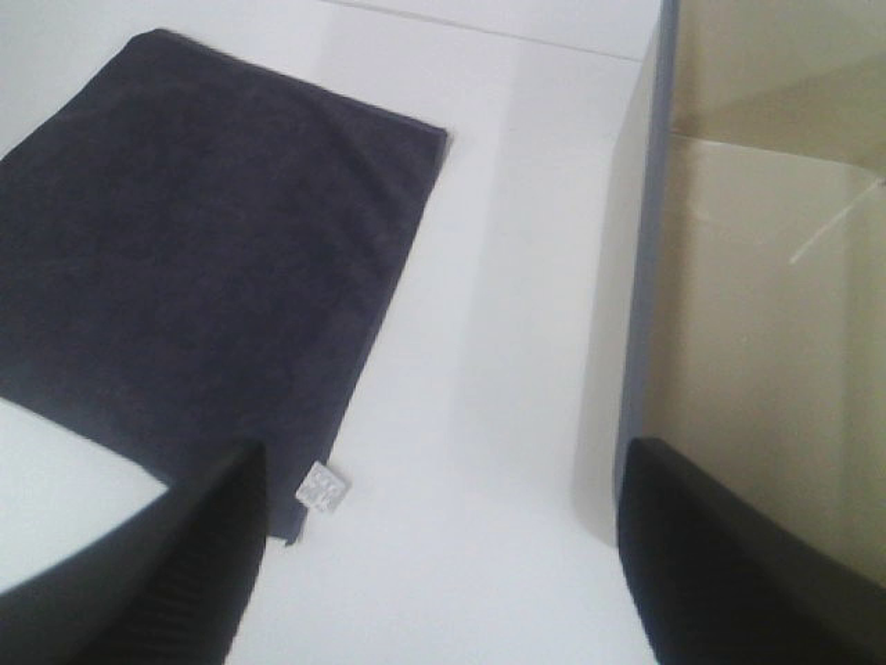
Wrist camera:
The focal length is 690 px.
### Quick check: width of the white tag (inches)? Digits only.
1.1

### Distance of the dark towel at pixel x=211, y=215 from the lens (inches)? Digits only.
21.0

